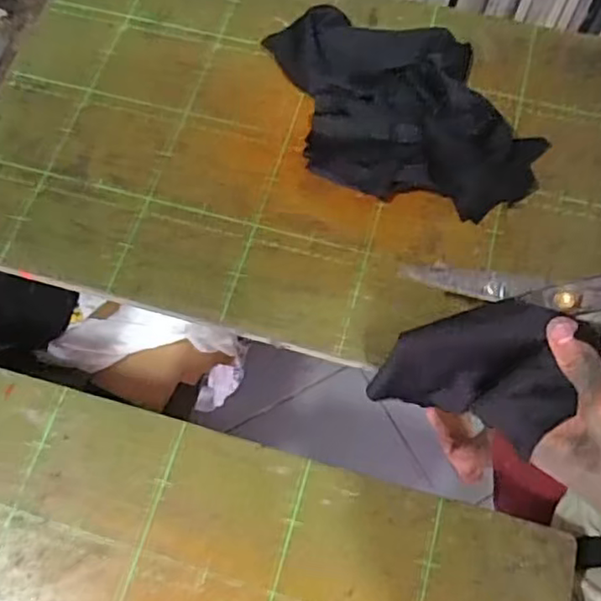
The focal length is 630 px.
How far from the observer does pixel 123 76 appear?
62.3 centimetres

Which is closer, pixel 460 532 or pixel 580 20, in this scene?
pixel 460 532

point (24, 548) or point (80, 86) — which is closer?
point (24, 548)

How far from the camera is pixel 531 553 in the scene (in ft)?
1.445

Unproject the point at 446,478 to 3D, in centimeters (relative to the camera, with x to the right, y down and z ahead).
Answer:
(30.3, 37.0, 129.7)

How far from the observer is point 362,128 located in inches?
22.51

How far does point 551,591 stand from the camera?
0.430 metres

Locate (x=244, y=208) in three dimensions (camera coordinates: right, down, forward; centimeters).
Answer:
(-5.0, -8.1, 56.1)

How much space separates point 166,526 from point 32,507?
0.103m

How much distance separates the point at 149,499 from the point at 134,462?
3.1 cm

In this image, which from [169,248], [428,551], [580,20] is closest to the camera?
[428,551]

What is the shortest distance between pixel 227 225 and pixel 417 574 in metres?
0.321

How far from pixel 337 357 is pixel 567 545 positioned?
216 mm

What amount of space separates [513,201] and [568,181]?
0.056m

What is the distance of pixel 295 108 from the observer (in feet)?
1.981

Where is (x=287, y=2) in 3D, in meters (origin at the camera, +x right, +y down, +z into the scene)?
(-0.013, -0.302, 0.649)

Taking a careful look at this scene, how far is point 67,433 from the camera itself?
482 millimetres

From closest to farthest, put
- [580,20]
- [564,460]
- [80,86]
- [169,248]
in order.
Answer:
[564,460]
[169,248]
[80,86]
[580,20]

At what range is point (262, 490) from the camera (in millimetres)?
467

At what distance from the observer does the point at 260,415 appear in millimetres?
1338

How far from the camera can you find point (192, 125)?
598mm

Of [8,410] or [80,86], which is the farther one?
[80,86]

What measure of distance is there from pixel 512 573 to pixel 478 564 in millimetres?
24
